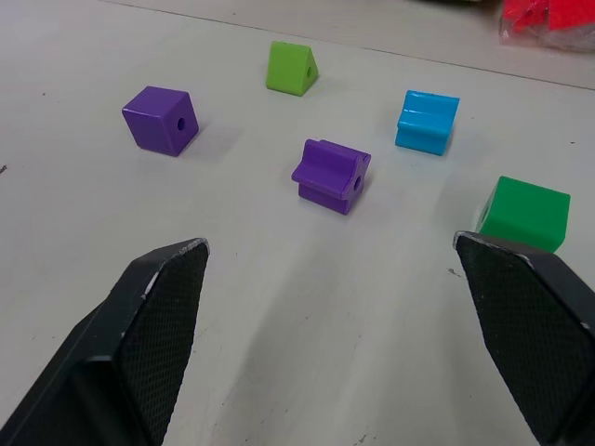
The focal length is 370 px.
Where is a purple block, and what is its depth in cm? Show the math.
Position in the image: (160, 116)
Edges: (123, 114), (198, 127)
Apparent size = √((198 − 123)² + (127 − 114)²) = 76 px
Physical size ≈ 4.4 cm
Distance from the camera = focal length × physical size ÷ apparent size = 370 × 4.4 ÷ 76 = 21.4 cm
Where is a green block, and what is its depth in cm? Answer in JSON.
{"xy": [292, 73], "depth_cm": 25.3}
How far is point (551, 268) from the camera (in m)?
0.070
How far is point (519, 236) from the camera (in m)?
0.145
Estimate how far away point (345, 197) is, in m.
0.173
